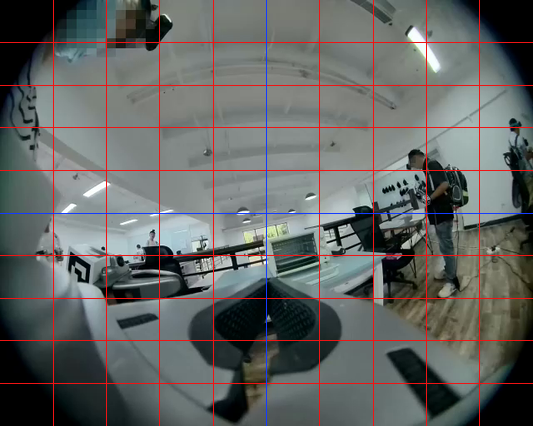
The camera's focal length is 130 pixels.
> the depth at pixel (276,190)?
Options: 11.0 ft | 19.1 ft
19.1 ft
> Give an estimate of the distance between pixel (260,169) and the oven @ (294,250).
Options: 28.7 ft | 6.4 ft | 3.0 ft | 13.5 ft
13.5 ft
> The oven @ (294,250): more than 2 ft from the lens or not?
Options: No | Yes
Yes
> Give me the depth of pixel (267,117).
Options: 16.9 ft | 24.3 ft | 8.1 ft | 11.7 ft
8.1 ft
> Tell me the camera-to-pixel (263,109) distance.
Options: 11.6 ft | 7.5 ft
7.5 ft
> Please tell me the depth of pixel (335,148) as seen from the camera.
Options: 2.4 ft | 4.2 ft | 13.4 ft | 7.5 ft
13.4 ft
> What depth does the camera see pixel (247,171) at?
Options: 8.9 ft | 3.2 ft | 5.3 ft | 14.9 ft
14.9 ft
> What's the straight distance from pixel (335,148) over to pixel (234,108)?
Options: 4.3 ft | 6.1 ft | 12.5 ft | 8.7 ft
12.5 ft
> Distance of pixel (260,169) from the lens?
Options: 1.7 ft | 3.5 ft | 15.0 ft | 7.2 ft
15.0 ft
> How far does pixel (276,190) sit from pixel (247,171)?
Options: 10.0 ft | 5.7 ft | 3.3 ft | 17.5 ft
5.7 ft
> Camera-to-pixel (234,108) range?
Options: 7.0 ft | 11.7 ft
7.0 ft
